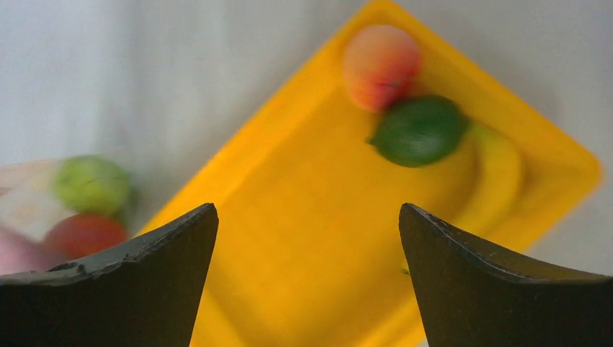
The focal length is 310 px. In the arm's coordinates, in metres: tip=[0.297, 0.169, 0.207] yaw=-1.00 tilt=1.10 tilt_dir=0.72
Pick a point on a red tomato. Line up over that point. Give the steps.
Red tomato: pixel (88, 233)
Going straight down, the gripper lands at: (360, 224)
Offset right in the image ≈ -0.280 m
Offset up in the image ≈ -0.009 m
Image right, in the arm's axes = (cos(yaw), sin(yaw)) = (cos(-1.00), sin(-1.00)) = (0.540, -0.841)
Image up, in the arm's axes = (-sin(yaw), cos(yaw)) = (0.841, 0.540)
Move = offset right × image right + offset up × image up = -0.280 × (0.540, -0.841) + (-0.009) × (0.841, 0.540) = (-0.159, 0.231) m
New position = tip + move = (0.297, 0.169) + (-0.159, 0.231) = (0.138, 0.400) m
Distance to move = √((-0.159)² + 0.231²) = 0.280 m
Lined up already (within 0.02 m)? 0.280 ≥ 0.02, so no
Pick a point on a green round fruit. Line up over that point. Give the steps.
Green round fruit: pixel (416, 139)
Going straight down, the gripper lands at: (360, 224)
Offset right in the image ≈ 0.057 m
Offset up in the image ≈ 0.070 m
Image right, in the arm's axes = (cos(yaw), sin(yaw)) = (cos(-1.00), sin(-1.00)) = (0.540, -0.841)
Image up, in the arm's axes = (-sin(yaw), cos(yaw)) = (0.841, 0.540)
Move = offset right × image right + offset up × image up = 0.057 × (0.540, -0.841) + 0.070 × (0.841, 0.540) = (0.090, -0.010) m
New position = tip + move = (0.297, 0.169) + (0.090, -0.010) = (0.387, 0.159) m
Distance to move = √(0.090² + (-0.010)²) = 0.091 m
Lined up already (within 0.02 m)? 0.091 ≥ 0.02, so no
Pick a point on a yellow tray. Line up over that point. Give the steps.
Yellow tray: pixel (307, 287)
Going straight down, the gripper lands at: (360, 224)
Offset right in the image ≈ -0.059 m
Offset up in the image ≈ -0.066 m
Image right, in the arm's axes = (cos(yaw), sin(yaw)) = (cos(-1.00), sin(-1.00)) = (0.540, -0.841)
Image up, in the arm's axes = (-sin(yaw), cos(yaw)) = (0.841, 0.540)
Move = offset right × image right + offset up × image up = -0.059 × (0.540, -0.841) + (-0.066) × (0.841, 0.540) = (-0.087, 0.014) m
New position = tip + move = (0.297, 0.169) + (-0.087, 0.014) = (0.210, 0.183) m
Distance to move = √((-0.087)² + 0.014²) = 0.088 m
Lined up already (within 0.02 m)? 0.088 ≥ 0.02, so no
